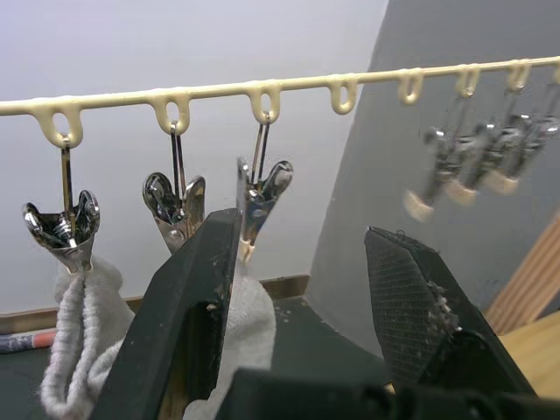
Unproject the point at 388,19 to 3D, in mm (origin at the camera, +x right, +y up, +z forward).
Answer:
(277, 474, 856)

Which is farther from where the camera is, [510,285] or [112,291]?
[510,285]

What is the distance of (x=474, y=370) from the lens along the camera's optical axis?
2.43 inches

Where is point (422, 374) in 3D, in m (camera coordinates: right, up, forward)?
(0.029, -0.033, 0.067)

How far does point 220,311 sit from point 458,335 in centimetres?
4.4

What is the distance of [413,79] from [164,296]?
17.6cm

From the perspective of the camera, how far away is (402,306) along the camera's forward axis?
0.08 metres

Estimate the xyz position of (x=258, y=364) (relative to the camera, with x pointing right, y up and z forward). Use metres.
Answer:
(-0.010, -0.085, 0.187)

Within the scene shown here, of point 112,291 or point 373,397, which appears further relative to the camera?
point 112,291

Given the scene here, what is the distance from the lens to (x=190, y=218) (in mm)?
180

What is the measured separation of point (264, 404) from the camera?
4.4cm

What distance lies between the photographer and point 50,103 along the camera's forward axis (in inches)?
5.49

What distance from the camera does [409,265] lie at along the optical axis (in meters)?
0.08

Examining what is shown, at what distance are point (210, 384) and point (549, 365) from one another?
1.359 ft

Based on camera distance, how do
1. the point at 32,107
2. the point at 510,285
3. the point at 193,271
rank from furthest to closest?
1. the point at 510,285
2. the point at 32,107
3. the point at 193,271

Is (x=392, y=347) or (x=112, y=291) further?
(x=112, y=291)

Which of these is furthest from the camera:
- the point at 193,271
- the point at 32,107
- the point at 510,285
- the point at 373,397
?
the point at 510,285

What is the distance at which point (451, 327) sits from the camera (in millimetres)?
63

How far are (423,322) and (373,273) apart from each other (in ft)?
0.09

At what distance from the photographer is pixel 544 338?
371 millimetres

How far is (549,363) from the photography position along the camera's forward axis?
34.4cm
